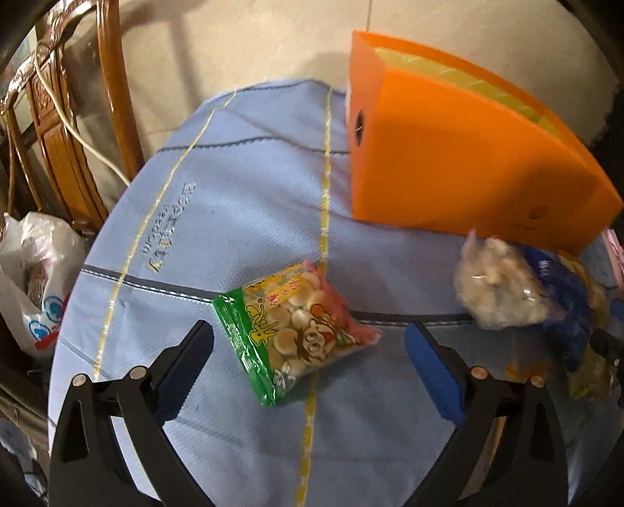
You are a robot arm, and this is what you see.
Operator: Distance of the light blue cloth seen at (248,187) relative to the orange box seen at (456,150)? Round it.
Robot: 16 centimeters
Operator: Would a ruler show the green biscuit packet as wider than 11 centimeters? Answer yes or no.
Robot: no
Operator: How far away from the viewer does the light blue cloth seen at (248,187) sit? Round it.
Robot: 19 centimeters
